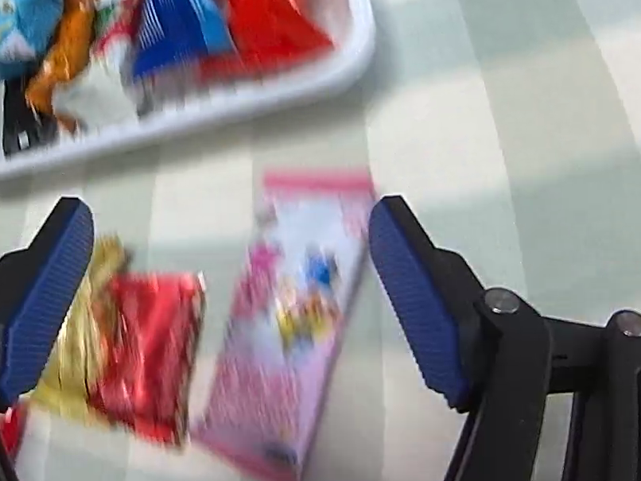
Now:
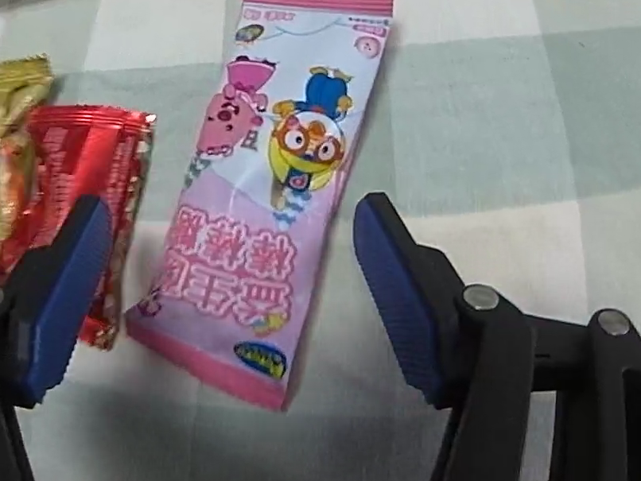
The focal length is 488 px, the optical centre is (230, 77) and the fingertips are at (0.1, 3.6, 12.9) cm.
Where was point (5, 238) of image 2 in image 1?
[100, 376]
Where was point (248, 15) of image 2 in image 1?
[265, 199]
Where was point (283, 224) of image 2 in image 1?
[292, 371]
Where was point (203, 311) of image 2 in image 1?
[241, 428]
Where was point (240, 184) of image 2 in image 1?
[262, 340]
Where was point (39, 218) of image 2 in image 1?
[124, 362]
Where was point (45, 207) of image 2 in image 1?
[128, 355]
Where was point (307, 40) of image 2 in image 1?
[307, 221]
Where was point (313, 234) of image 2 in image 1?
[316, 375]
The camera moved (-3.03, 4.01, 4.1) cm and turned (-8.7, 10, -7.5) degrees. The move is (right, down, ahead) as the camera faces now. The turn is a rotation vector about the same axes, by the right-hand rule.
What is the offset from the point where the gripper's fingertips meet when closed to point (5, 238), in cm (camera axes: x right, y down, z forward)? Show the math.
In image 1: (100, 376)
Lens distortion: too large to triangulate
Estimated depth: about 13.9 cm
Right of the camera: about -7.2 cm
Down from the camera: about 5.1 cm
From the fingertips = (right, down, depth) - fingertips = (-7.2, 5.1, 13.9) - (0.1, 3.6, 12.9) = (-7.3, 1.5, 1.0) cm
Between the fingers? no
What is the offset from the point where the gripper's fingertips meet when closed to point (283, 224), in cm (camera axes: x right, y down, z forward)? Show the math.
In image 1: (292, 371)
Lens distortion: large, but it has little effect on this depth
With the camera's turn undone = (292, 371) rotated by (8.7, -10, 7.5) degrees = (174, 277)
Shift in x = 174 - 283 = -109 px
Pixels from centre = 174 - 230 = -56 px
Depth = (focal length * move right - pixels from centre * move ahead) / shift = (488 * (-3.03) - (-56) * 4.1) / (-109) = (-1478.64 - (-229.6)) / (-109) = -1249.04 / (-109) = 11.5 cm
Right of the camera = (x - centre x) * depth / focal length = (283 - 230) * 11.5 / 488 = 1.2 cm
Down from the camera = (y - centre y) * depth / focal length = (224 - 77) * 11.5 / 488 = 3.5 cm
From the fingertips = (right, down, depth) - fingertips = (1.2, 3.5, 11.5) - (0.1, 3.6, 12.9) = (1.1, -0.1, -1.4) cm
Between the fingers? yes
